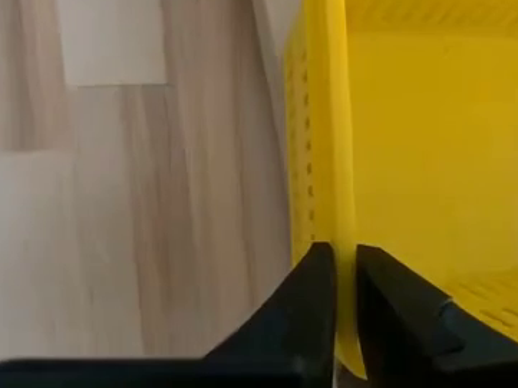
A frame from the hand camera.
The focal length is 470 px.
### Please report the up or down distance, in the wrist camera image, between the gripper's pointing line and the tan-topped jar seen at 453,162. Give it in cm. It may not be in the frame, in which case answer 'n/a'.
n/a

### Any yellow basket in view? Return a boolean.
True

